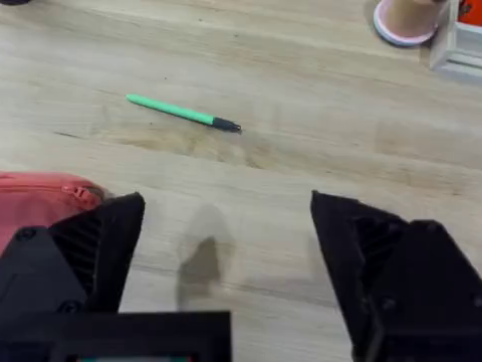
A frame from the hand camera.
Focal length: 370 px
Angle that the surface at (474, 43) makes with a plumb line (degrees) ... 21
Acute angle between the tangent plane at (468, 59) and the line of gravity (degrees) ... 50
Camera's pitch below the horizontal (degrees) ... 73
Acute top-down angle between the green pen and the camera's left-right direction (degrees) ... 18
